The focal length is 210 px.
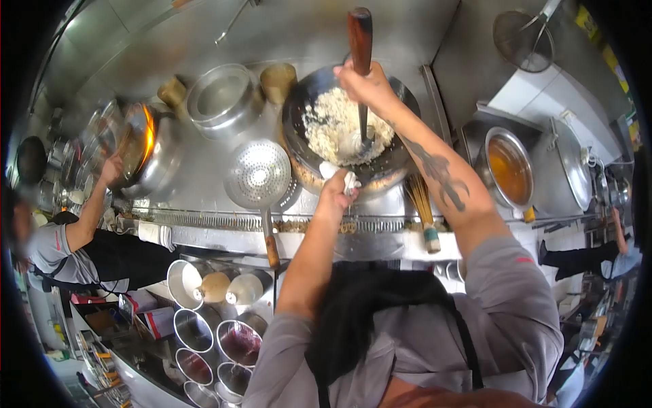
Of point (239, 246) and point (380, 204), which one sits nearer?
point (239, 246)

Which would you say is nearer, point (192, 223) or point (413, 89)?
point (192, 223)

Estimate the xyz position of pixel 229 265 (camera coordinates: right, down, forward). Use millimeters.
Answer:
(-352, 237, 678)

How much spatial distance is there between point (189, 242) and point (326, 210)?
60.0 centimetres

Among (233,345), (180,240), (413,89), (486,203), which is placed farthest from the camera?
(413,89)

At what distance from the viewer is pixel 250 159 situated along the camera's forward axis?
75.3 centimetres

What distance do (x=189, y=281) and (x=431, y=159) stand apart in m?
0.80

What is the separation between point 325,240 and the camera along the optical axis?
1.425ft

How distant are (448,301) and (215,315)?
771 millimetres

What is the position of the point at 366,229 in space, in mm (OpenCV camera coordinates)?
(142, 108, 753)

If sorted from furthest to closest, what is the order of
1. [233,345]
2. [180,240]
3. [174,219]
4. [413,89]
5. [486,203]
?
[413,89] → [174,219] → [180,240] → [233,345] → [486,203]

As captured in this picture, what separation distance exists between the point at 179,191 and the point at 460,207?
1.03 meters

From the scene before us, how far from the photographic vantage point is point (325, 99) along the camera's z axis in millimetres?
704

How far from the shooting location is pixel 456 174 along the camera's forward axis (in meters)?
0.29

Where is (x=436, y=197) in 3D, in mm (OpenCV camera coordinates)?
(189, -4, 327)

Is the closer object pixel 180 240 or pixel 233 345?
pixel 233 345

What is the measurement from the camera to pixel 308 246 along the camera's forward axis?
421 mm

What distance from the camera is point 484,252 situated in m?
0.22

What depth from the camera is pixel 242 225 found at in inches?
30.33

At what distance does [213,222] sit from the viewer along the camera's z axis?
76.7 cm

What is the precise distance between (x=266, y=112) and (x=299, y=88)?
0.28 metres

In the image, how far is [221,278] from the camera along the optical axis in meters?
0.55

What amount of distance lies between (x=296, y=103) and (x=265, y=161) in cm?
24.2
